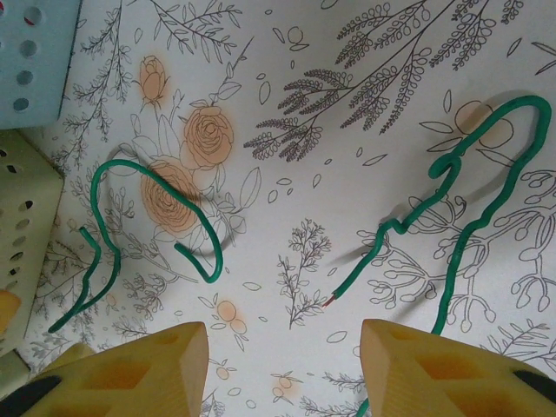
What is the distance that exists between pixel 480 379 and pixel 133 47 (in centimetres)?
17.7

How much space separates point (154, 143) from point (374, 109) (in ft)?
0.352

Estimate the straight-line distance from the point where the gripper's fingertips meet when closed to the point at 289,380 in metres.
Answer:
0.091

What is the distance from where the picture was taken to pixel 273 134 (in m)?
0.137

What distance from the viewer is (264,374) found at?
0.176 m

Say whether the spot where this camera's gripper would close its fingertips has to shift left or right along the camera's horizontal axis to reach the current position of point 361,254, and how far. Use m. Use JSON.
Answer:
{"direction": "right", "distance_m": 0.031}

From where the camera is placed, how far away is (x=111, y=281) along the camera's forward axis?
0.684 feet

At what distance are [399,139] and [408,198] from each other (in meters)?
0.021

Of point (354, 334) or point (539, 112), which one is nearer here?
point (539, 112)

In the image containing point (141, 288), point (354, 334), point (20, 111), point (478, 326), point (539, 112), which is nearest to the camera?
point (539, 112)

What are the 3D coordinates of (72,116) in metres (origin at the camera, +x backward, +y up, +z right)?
(-0.188, 0.051, -0.117)

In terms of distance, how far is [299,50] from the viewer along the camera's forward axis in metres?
0.124

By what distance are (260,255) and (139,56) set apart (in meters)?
0.108

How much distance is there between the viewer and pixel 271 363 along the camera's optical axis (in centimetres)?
17.1

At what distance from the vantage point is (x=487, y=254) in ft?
0.373

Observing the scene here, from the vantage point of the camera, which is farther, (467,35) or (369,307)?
(369,307)

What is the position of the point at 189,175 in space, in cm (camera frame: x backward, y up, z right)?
(-16.2, 1.6, -4.3)

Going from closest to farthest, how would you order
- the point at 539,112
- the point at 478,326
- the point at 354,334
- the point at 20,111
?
1. the point at 539,112
2. the point at 478,326
3. the point at 354,334
4. the point at 20,111

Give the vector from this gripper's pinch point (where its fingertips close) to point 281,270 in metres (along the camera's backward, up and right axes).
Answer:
(-0.060, 0.007, -0.001)

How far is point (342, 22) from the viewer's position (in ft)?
0.376

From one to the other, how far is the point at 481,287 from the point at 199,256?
0.125m

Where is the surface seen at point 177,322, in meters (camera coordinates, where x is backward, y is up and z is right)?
(-0.195, -0.066, -0.059)

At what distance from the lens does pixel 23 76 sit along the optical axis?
0.159 m

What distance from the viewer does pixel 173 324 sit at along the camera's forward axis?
0.649ft

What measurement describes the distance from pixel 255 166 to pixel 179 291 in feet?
0.294

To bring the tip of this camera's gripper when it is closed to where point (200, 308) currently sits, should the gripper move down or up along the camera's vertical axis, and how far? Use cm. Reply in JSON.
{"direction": "down", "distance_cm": 1.9}
